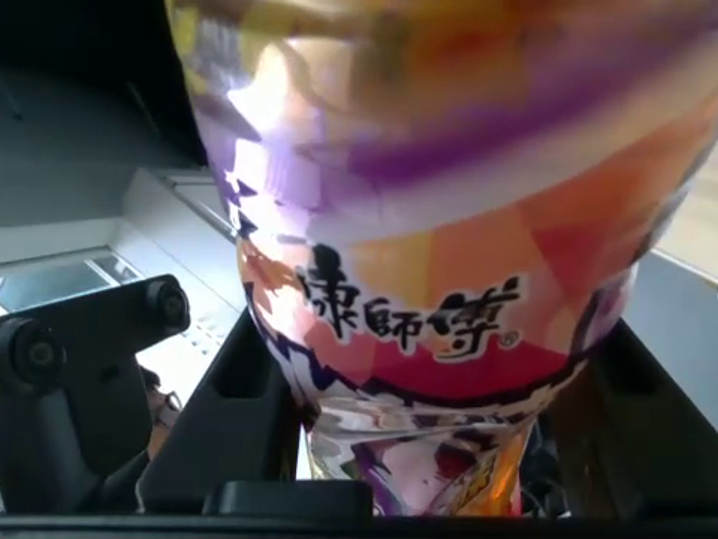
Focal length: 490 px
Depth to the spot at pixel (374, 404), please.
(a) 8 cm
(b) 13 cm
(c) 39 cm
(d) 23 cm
(a)

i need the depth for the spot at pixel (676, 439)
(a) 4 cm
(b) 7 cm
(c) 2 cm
(b)

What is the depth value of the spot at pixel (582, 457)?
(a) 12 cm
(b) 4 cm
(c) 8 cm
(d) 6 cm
(c)

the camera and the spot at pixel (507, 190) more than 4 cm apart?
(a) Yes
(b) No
(a)

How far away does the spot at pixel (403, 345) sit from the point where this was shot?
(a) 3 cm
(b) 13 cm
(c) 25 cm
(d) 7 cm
(d)

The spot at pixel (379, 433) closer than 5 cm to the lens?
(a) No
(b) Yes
(a)

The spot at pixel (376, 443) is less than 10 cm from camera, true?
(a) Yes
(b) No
(a)

